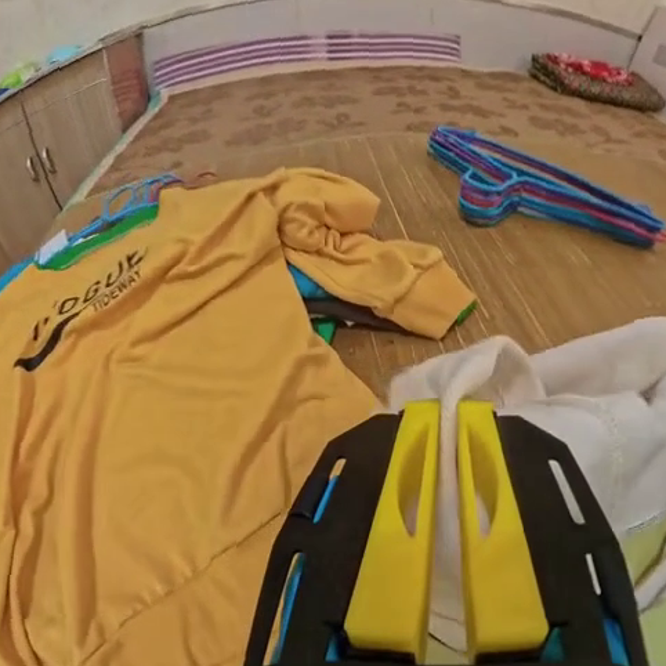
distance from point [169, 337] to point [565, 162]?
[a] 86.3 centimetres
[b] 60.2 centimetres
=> a
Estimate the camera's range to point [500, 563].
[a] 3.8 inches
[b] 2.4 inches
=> b
